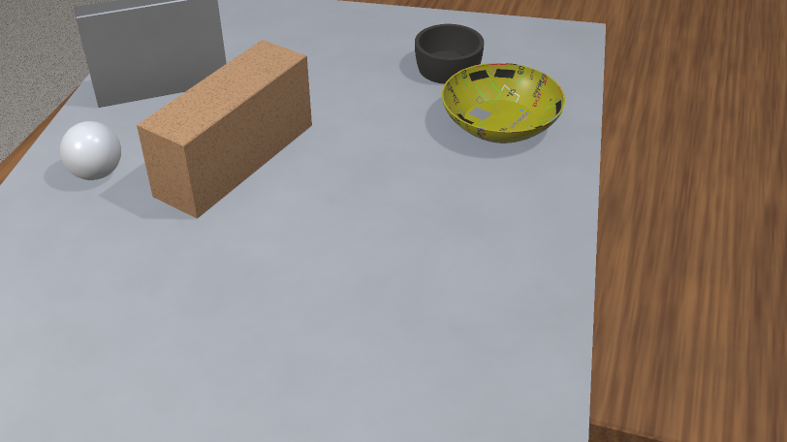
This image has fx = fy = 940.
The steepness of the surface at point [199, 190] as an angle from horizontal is 90°.
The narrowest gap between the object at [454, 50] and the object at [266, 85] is 0.11 m.
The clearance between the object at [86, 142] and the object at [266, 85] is 0.03 m.
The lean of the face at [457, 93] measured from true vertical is 39°.
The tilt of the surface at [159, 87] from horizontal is 90°.
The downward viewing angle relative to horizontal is 42°.
